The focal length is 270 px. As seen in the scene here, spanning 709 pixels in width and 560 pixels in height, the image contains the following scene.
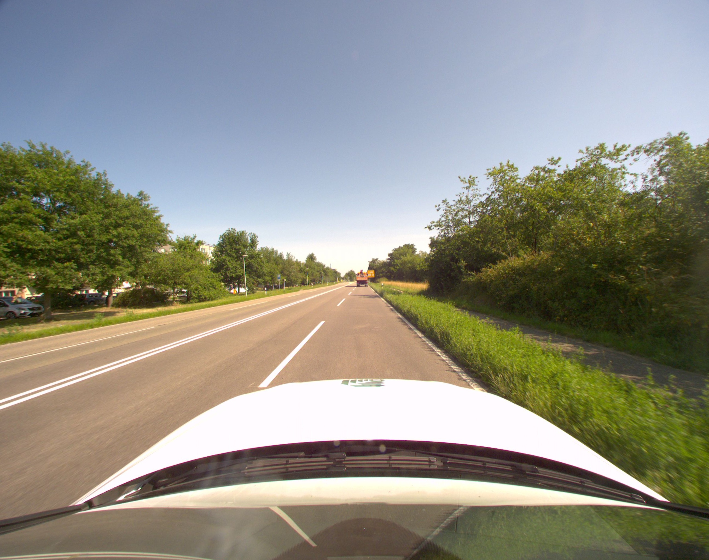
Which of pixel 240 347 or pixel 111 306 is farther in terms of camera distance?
pixel 111 306

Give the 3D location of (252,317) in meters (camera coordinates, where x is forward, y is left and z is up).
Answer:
(11.28, 4.54, -1.64)

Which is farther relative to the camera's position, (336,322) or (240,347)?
(336,322)

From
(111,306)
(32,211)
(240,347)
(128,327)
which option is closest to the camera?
(240,347)

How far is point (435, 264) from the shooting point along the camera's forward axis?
69.1 feet

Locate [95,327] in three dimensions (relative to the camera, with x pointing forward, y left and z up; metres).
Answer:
(11.11, 11.06, -2.02)

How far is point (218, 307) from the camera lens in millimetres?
18699

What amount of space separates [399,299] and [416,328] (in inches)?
258

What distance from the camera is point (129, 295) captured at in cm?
2846

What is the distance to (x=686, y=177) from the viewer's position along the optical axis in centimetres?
663

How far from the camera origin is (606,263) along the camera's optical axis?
755 cm

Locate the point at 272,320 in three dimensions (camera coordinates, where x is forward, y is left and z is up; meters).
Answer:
(10.50, 3.47, -1.62)

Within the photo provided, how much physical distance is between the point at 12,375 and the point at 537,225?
2003 centimetres

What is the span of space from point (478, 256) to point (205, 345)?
62.0ft

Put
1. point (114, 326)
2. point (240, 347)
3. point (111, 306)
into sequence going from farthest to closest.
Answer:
1. point (111, 306)
2. point (114, 326)
3. point (240, 347)

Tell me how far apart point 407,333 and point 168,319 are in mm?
11685

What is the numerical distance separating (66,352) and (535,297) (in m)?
14.1

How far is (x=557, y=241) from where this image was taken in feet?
28.6

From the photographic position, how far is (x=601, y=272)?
7.10m

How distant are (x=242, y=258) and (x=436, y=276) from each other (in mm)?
31827

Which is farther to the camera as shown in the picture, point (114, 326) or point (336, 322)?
point (114, 326)

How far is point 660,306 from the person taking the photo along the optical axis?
5.52 meters

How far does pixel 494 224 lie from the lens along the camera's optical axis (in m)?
20.6
